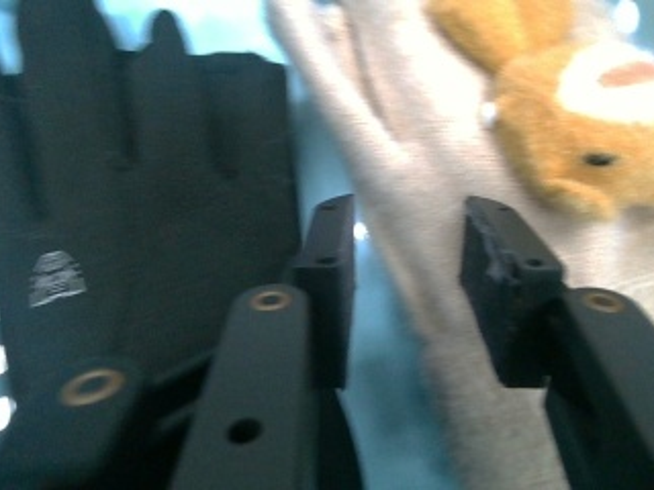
Question: Looking at the small white logo, how wide is it in inches?
Answer: about 0.6 in

Question: Now find how far the black glove at x=127, y=145 is from the small white logo at x=56, y=280. (in inches)
Answer: about 1.6 in

Question: Which object has the greater depth, the small orange plush toy or the black glove at x=127, y=145?
Answer: the black glove

